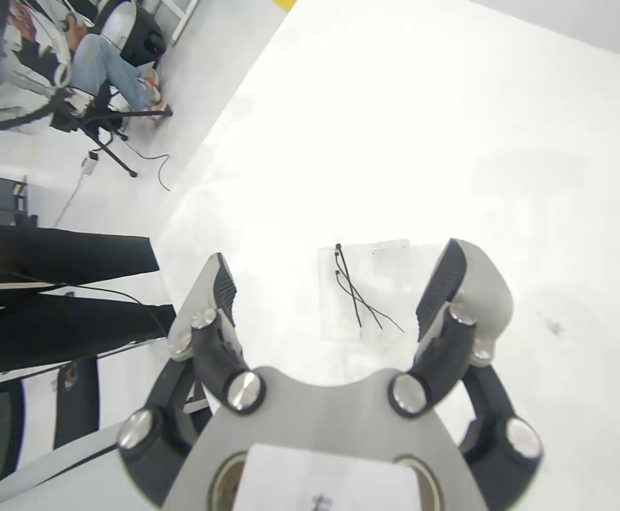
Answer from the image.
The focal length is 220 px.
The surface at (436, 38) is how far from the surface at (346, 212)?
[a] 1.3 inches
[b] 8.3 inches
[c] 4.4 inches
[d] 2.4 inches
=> [b] 8.3 inches
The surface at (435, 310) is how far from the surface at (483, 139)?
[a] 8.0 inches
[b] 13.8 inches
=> [a] 8.0 inches
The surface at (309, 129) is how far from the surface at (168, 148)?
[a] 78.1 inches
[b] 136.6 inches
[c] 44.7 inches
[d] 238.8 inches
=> [a] 78.1 inches
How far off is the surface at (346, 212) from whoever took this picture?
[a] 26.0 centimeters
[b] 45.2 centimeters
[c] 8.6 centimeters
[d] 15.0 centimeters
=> [a] 26.0 centimeters
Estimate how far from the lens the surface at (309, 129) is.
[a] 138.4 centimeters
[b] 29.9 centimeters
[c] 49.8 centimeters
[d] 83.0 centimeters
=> [b] 29.9 centimeters
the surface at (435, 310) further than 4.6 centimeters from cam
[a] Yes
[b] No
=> [a] Yes
